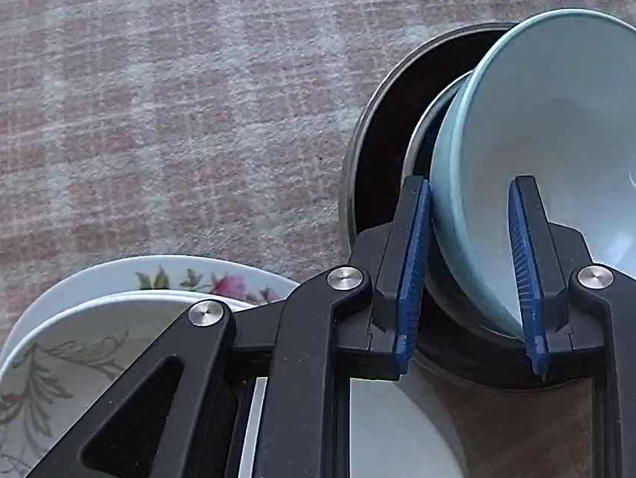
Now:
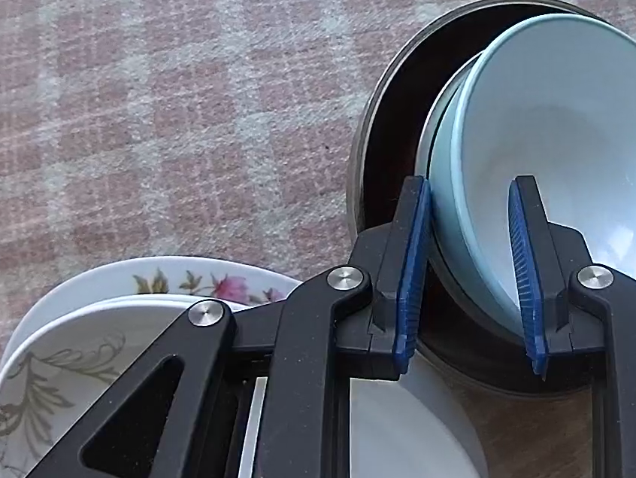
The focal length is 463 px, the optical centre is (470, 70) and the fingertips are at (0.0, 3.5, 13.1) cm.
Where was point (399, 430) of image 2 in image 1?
[388, 430]
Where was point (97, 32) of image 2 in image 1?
[102, 39]
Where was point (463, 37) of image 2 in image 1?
[450, 59]
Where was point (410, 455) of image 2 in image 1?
[398, 454]
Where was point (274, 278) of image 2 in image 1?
[271, 278]
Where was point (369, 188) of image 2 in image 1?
[361, 197]
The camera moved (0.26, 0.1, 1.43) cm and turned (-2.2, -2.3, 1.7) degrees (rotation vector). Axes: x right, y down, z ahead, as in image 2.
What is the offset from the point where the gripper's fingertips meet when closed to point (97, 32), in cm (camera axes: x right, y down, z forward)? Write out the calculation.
In image 1: (102, 39)
Lens distortion: too large to triangulate
Depth ≈ 16.0 cm
Right of the camera ≈ -17.1 cm
Down from the camera ≈ -1.7 cm
Offset = (right, down, depth) - fingertips = (-17.1, -1.7, 16.0) - (0.0, 3.5, 13.1) = (-17.1, -5.2, 2.9) cm
Between the fingers? no
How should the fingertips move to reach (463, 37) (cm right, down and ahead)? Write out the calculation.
In image 1: (450, 59)
Lens distortion: small
With the camera's turn undone = (450, 59) rotated by (2.2, 2.3, -1.7) degrees = (468, 42)
Parallax in x = 468 - 463 = 5 px, too small to triangulate
Depth ≈ 15.8 cm
Right of the camera = (x - centre x) * depth / focal length = (463 - 470) * 15.8 / 463 = -0.2 cm
Down from the camera = (y - centre y) * depth / focal length = (37 - 70) * 15.8 / 463 = -1.1 cm
Offset = (right, down, depth) - fingertips = (-0.2, -1.1, 15.8) - (0.0, 3.5, 13.1) = (-0.2, -4.6, 2.7) cm
Between the fingers? no
